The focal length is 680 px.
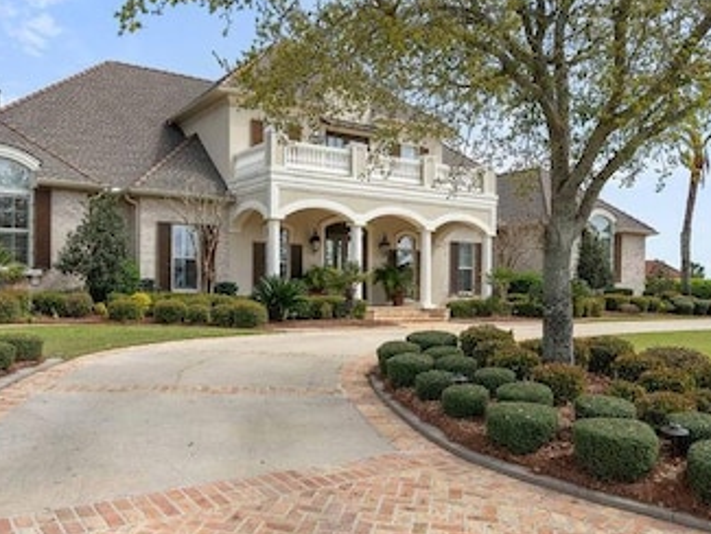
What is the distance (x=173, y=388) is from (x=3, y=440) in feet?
8.75

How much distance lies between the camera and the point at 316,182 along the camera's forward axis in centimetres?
1965

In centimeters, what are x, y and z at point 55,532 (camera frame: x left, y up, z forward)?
(188, -166, 432)

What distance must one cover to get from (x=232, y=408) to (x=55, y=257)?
13023 millimetres

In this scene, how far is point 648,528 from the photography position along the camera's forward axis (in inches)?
189

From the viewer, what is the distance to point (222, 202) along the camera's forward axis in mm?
20463

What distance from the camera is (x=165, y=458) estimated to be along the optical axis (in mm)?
5908

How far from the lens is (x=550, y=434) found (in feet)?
19.8

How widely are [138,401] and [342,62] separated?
15.9 feet

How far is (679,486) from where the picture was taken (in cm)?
531

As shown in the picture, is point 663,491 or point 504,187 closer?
point 663,491

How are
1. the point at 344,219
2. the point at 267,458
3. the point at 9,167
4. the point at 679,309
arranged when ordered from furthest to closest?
the point at 679,309
the point at 344,219
the point at 9,167
the point at 267,458

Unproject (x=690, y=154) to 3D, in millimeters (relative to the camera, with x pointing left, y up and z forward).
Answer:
(-5338, 1807, 10755)

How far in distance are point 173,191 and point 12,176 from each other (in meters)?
4.22

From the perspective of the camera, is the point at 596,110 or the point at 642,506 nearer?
the point at 642,506

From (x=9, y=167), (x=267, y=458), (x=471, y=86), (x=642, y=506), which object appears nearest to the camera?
(x=642, y=506)

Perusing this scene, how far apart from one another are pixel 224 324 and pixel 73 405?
8821 millimetres

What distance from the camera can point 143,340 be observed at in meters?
13.2

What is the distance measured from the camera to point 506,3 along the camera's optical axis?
303 inches

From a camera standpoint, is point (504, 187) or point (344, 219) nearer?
point (344, 219)

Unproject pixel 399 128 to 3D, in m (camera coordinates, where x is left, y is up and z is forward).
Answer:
(-0.67, 2.13, 10.32)

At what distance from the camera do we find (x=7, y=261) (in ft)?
57.2

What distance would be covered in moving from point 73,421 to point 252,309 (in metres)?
9.53
